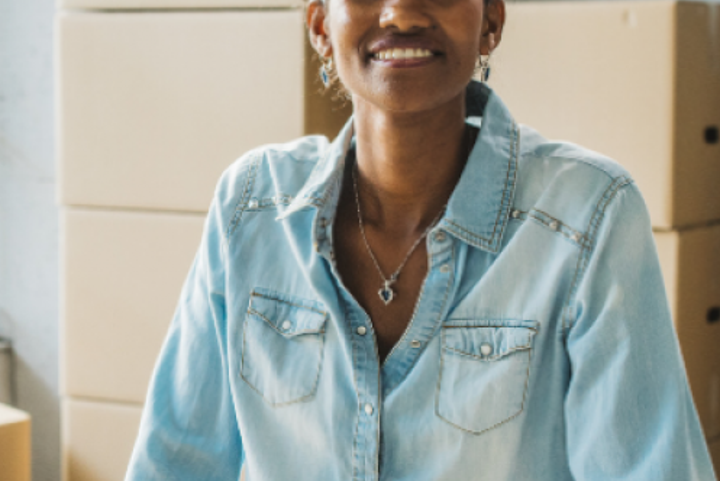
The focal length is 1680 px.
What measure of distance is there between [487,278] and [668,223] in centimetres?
161

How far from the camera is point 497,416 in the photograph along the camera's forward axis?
147 cm

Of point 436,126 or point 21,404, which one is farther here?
point 21,404

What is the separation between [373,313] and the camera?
5.17ft

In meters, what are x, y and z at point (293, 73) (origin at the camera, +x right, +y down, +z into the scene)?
(-0.13, -0.32, 3.28)

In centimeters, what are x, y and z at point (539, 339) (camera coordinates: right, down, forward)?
(15, 9, 146)

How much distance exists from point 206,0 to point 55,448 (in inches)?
54.2

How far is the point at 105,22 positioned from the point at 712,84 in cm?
121

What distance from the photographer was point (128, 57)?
3.46 meters

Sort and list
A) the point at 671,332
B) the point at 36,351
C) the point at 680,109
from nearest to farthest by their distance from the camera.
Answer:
the point at 671,332
the point at 680,109
the point at 36,351

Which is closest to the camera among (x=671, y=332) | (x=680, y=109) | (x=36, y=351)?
(x=671, y=332)

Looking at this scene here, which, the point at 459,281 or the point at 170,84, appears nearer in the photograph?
the point at 459,281

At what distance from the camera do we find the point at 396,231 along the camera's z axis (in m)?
1.61

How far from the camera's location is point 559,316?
146 cm

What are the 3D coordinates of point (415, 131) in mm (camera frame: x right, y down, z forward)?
(50, -101, 1578)

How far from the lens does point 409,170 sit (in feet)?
5.23

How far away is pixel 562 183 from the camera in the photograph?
59.1 inches

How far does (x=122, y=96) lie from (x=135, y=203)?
0.73 feet

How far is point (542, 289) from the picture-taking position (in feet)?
4.80

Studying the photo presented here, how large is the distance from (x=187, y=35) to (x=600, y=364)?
6.94 ft

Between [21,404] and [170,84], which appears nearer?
[170,84]

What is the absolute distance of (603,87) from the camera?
3098mm

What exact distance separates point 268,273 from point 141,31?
6.32 ft
